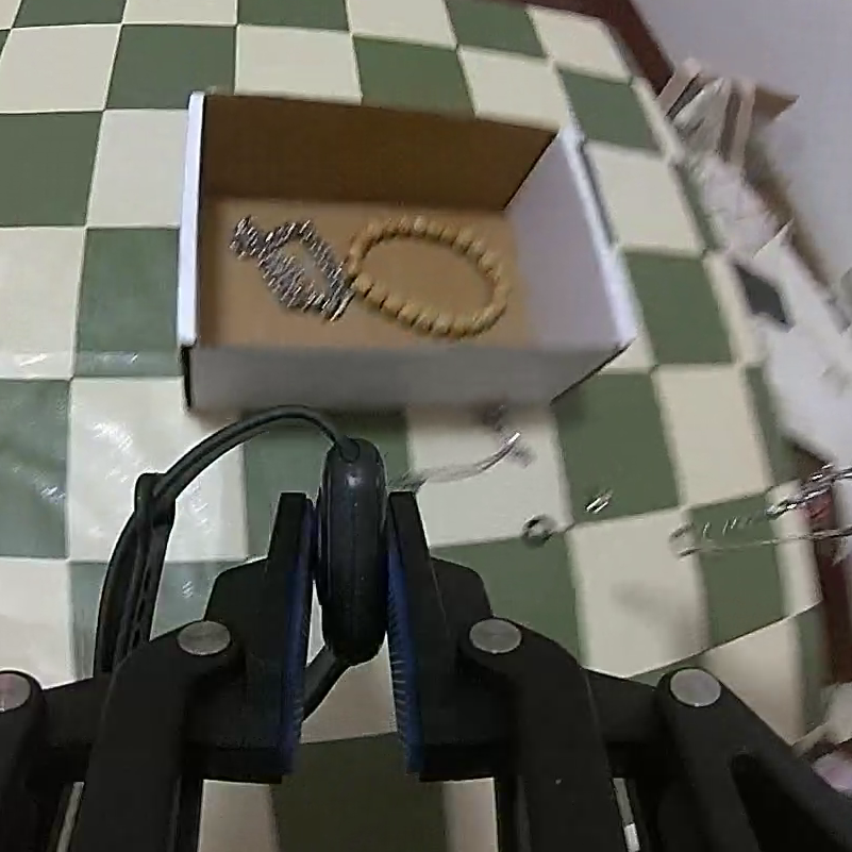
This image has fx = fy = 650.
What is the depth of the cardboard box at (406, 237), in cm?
30.5
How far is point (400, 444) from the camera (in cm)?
29.5
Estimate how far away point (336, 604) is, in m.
0.11
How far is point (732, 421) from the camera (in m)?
0.34
